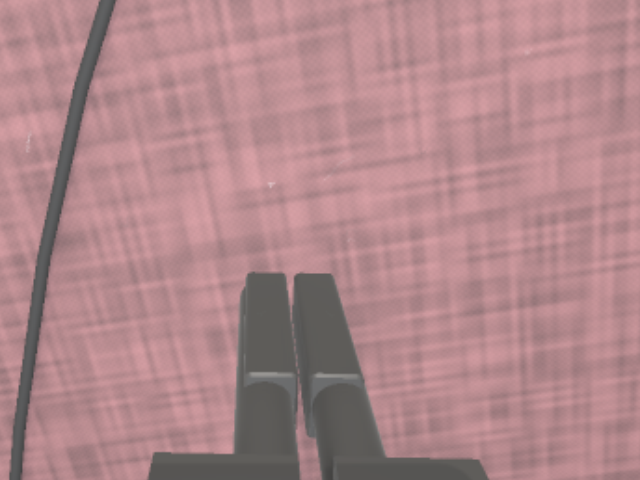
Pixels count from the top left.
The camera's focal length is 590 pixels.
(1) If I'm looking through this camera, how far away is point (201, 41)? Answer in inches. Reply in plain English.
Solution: I'd say 6.3 inches.
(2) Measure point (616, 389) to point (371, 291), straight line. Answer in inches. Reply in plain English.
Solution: Looks like 3.7 inches.
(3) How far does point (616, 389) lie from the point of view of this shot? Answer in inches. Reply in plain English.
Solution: About 8.7 inches.
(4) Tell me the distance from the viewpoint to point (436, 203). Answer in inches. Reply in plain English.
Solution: Maybe 7.4 inches.
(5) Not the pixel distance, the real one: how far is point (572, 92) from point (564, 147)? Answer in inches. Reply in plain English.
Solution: Just about 0.7 inches.
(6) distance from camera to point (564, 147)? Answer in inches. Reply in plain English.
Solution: Roughly 7.3 inches from the viewpoint.
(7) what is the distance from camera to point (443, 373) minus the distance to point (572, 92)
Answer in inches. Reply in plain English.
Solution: Approximately 1.3 inches.
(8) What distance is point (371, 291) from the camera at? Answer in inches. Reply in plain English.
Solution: Looks like 7.8 inches.
